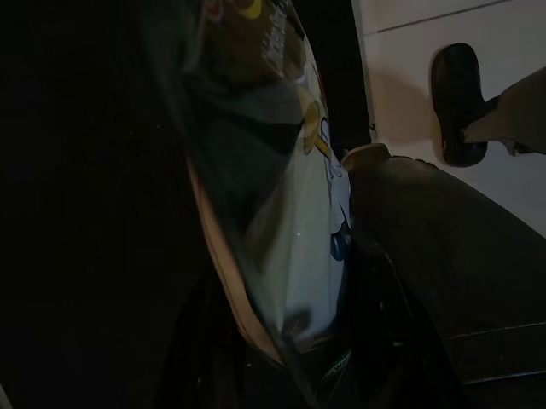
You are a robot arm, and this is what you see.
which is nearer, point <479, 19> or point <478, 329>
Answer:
Point <478, 329>
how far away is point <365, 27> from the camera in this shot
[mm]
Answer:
478 mm
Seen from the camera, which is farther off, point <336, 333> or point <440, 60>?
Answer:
Point <440, 60>
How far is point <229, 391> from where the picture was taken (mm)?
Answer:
74 mm
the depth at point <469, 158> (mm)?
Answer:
524 mm
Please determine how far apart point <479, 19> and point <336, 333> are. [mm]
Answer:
580 mm
